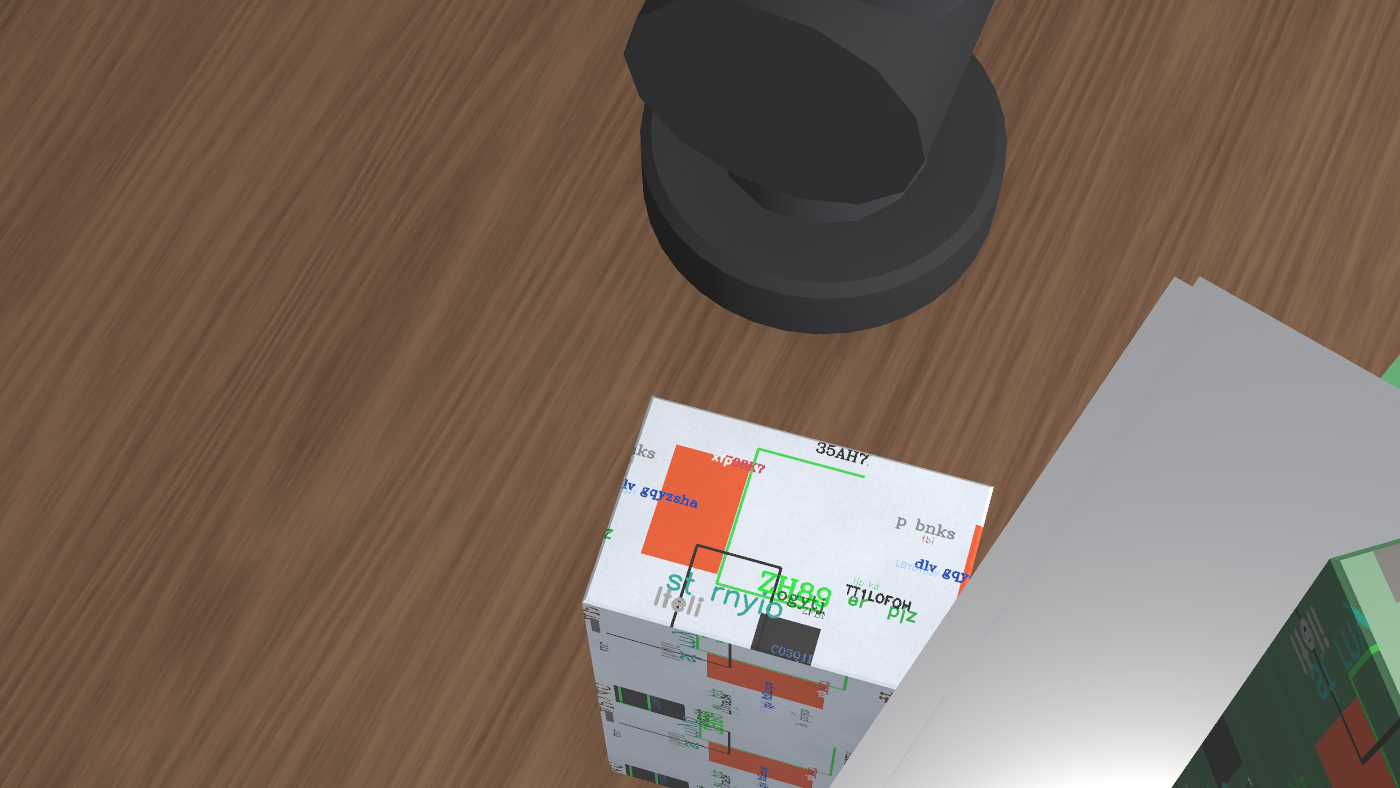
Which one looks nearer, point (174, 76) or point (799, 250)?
point (799, 250)

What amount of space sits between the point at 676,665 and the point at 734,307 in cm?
21.1

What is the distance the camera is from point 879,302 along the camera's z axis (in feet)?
2.518

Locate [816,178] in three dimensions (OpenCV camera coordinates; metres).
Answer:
(0.037, -0.068, 0.705)

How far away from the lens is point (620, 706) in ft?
2.137

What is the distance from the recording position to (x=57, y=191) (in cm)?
81.6

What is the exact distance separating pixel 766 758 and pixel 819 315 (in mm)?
179

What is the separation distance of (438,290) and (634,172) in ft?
0.279

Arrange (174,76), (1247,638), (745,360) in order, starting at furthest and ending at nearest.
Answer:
(174,76) → (745,360) → (1247,638)

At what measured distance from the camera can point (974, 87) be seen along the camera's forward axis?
79.0 centimetres

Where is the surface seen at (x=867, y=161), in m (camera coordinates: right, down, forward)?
(0.052, -0.072, 0.684)

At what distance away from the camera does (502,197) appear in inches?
32.02

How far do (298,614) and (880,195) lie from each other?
24.0 cm

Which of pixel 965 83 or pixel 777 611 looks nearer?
pixel 777 611

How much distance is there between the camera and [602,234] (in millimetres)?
806

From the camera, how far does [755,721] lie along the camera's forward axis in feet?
2.051

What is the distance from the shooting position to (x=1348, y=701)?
27.7 cm
